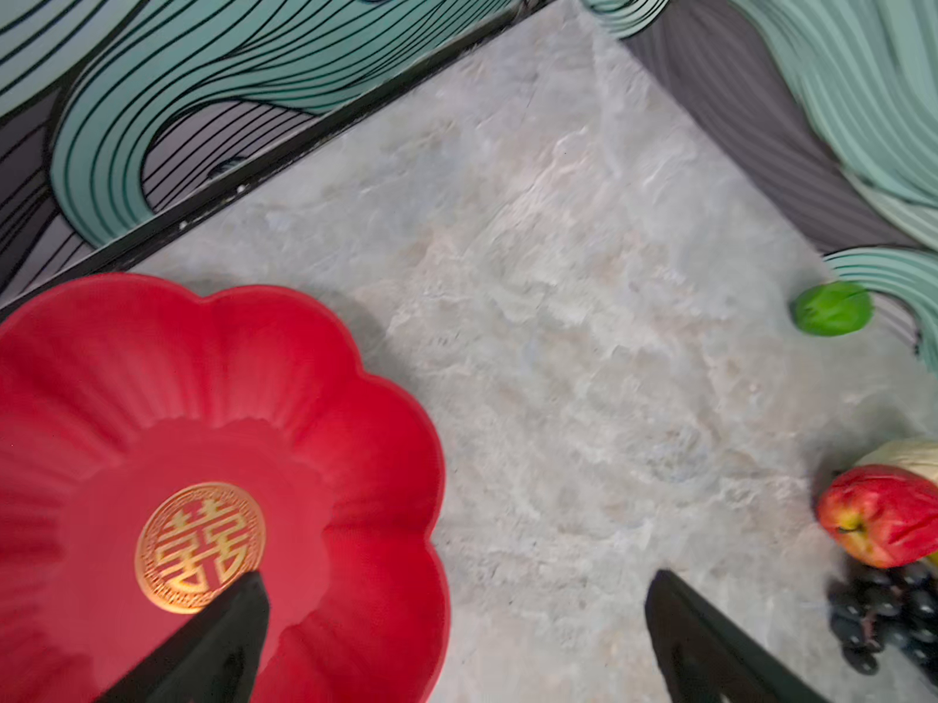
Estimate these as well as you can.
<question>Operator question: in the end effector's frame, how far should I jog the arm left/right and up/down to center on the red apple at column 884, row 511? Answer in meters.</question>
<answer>0.330 meters right, 0.147 meters down</answer>
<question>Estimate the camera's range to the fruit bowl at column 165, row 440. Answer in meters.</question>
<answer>0.222 meters</answer>
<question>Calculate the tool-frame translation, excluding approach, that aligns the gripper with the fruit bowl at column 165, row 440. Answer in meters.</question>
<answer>0.164 meters left, 0.051 meters down</answer>
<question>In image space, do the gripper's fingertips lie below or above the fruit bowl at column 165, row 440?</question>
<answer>below</answer>
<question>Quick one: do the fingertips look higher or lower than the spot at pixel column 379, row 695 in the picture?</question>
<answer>higher</answer>
